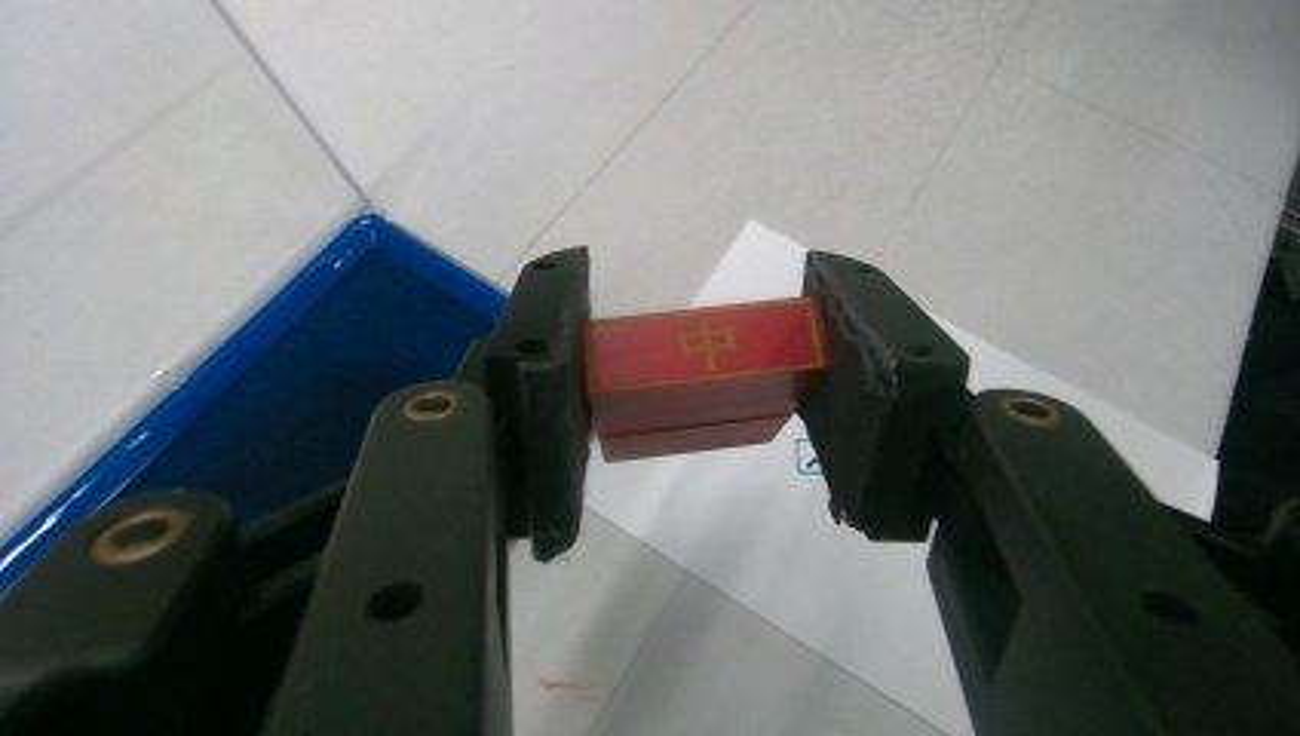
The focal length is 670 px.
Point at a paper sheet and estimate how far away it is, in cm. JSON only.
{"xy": [863, 605], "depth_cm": 16.2}
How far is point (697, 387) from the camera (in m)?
0.099
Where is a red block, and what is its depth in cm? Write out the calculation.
Position in the image: (700, 372)
Edges: (591, 392), (825, 364)
Size in pixels = √((825 − 591)² + (392 − 364)²) = 236 px
True size ≈ 3.5 cm
Distance = focal length × true size ÷ size in pixels = 670 × 3.5 ÷ 236 = 9.9 cm
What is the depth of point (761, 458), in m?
0.177
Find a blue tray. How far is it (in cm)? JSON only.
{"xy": [243, 369], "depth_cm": 16.7}
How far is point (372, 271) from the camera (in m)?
0.181
